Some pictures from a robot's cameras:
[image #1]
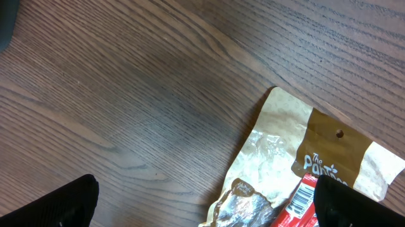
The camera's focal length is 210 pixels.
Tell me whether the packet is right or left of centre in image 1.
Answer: right
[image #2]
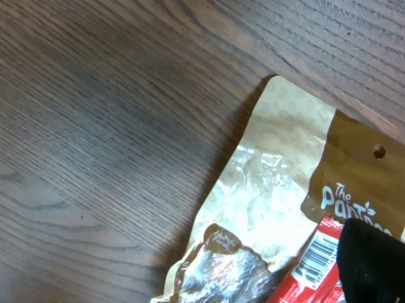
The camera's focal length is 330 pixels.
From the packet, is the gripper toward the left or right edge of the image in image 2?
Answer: left
